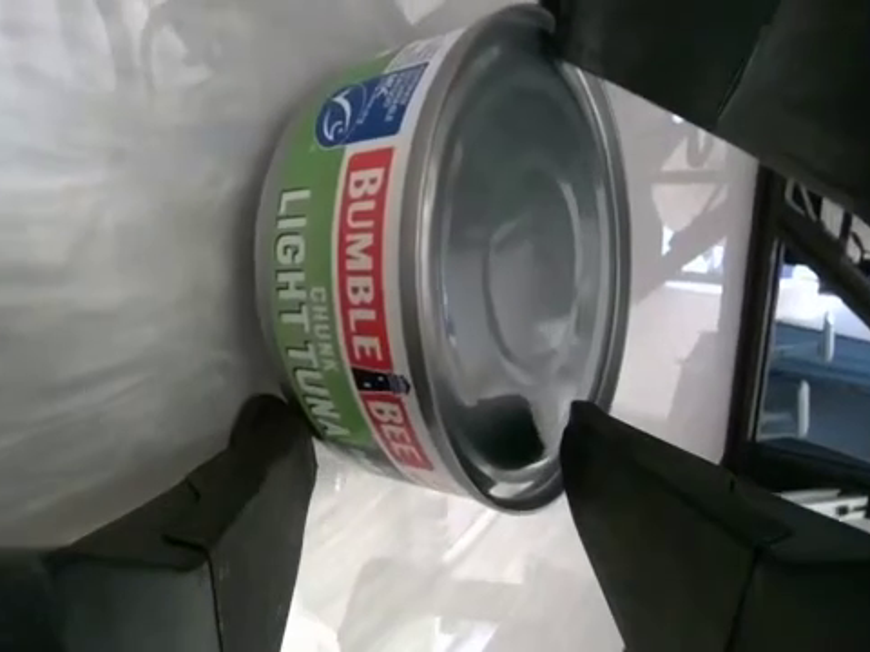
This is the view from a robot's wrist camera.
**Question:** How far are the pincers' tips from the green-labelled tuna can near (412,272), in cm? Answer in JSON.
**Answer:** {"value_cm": 4.3}

